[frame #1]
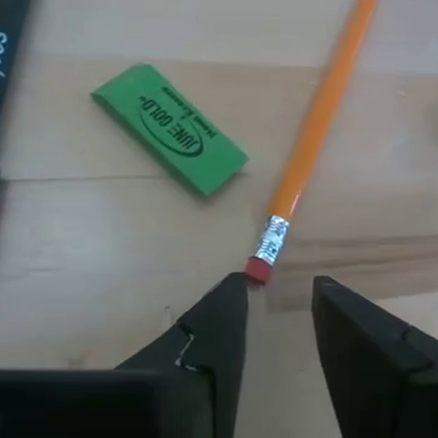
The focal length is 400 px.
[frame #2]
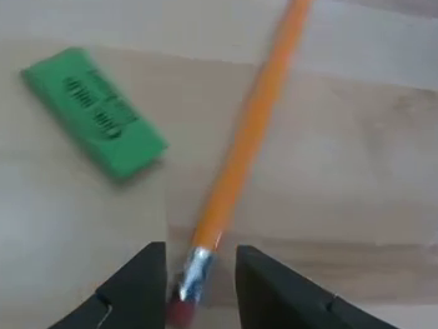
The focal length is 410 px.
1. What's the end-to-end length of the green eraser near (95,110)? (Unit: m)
approx. 0.042 m
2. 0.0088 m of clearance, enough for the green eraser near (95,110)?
nope
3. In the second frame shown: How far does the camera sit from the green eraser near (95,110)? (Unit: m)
approx. 0.112 m
